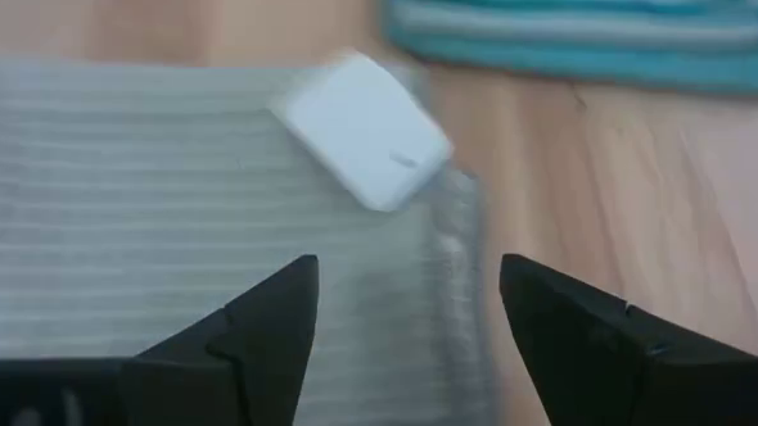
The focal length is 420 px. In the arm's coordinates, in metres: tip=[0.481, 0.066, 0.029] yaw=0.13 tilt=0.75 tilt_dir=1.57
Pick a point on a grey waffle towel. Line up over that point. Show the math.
Grey waffle towel: pixel (144, 194)
Where the gripper would land: (385, 293)
Error right in the image ≈ -0.088 m
Error up in the image ≈ 0.034 m
Image right, in the arm's axes = (cos(yaw), sin(yaw)) = (cos(0.13), sin(0.13)) = (0.992, 0.130)
Image up, in the arm's axes = (-sin(yaw), cos(yaw)) = (-0.130, 0.992)
Move = error right * image right + error up * image up = -0.088 * (0.992, 0.130) + 0.034 * (-0.130, 0.992) = (-0.092, 0.022) m
Goal = tip + move = (0.481, 0.066) + (-0.092, 0.022) = (0.389, 0.088) m
Distance to move = sqrt((-0.092)^2 + 0.022^2) = 0.095 m
Lined up already (within 0.02 m)? 0.095 >= 0.02, so no
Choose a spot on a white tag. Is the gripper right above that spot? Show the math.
White tag: pixel (352, 113)
Where the gripper would land: (385, 293)
Error right in the image ≈ -0.016 m
Error up in the image ≈ 0.058 m
Image right, in the arm's axes = (cos(yaw), sin(yaw)) = (cos(0.13), sin(0.13)) = (0.992, 0.130)
Image up, in the arm's axes = (-sin(yaw), cos(yaw)) = (-0.130, 0.992)
Move = error right * image right + error up * image up = -0.016 * (0.992, 0.130) + 0.058 * (-0.130, 0.992) = (-0.023, 0.055) m
Goal = tip + move = (0.481, 0.066) + (-0.023, 0.055) = (0.458, 0.121) m
Distance to move = sqrt((-0.023)^2 + 0.055^2) = 0.060 m
Lined up (within 0.02 m)? 0.060 >= 0.02, so no
